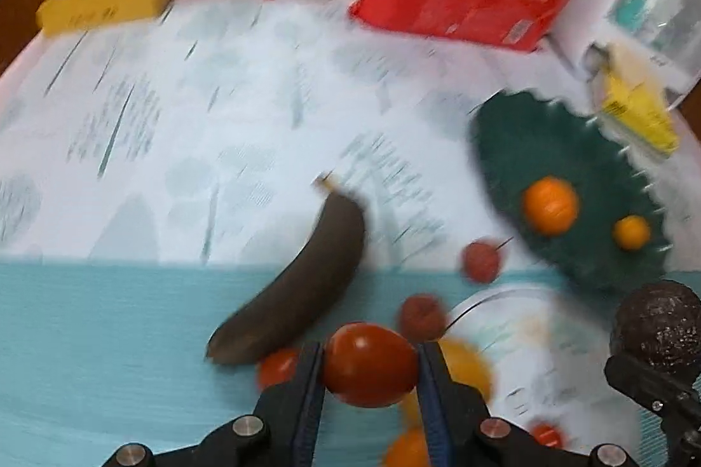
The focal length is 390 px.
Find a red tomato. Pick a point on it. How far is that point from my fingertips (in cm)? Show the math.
Where the fingertips would meet: pixel (363, 357), depth ≈ 13.1 cm
Red tomato: pixel (372, 368), depth ≈ 10.5 cm
Ahead = object depth − fingertip depth = 10.5 − 13.1 = -2.6 cm
Right of the fingertips ≈ 0.2 cm
Down from the fingertips ≈ -0.4 cm
Total distance = √(ahead² + right² + down²) = √((-2.6)² + 0.2² + (-0.4)²) = 2.6 cm
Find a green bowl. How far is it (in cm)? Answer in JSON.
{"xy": [527, 138], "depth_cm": 35.6}
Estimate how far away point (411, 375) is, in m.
0.109
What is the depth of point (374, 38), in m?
0.406
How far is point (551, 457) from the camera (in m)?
0.066
